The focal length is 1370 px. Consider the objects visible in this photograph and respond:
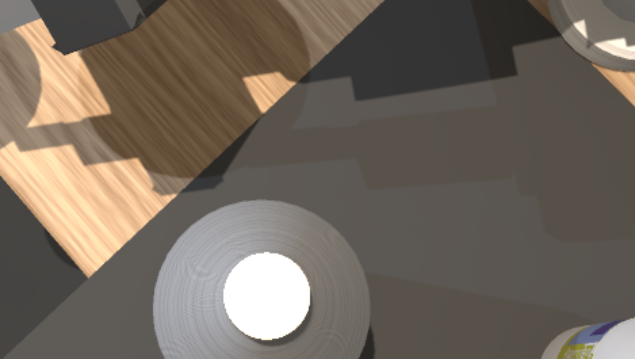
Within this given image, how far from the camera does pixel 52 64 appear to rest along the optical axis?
0.801m

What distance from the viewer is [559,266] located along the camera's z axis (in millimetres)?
801

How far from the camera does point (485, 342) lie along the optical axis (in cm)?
79.2

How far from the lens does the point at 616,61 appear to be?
2.625 feet

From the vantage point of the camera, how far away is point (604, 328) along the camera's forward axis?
2.292 ft

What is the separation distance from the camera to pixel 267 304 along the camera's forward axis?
0.477 meters
